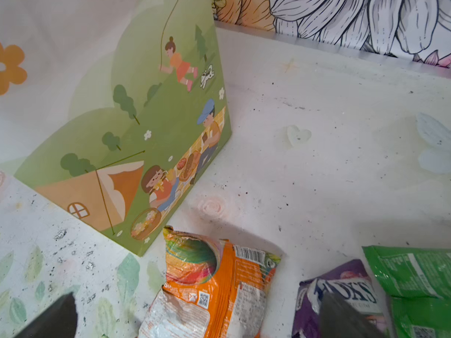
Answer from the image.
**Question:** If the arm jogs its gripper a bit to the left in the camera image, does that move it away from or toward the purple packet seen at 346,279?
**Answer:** Away from

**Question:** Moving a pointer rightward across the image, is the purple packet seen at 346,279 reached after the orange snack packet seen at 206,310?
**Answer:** Yes

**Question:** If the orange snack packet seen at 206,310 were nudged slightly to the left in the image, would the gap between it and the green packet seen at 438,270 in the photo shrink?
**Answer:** No

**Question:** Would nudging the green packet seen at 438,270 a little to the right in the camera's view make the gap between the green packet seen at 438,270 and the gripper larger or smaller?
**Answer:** Larger

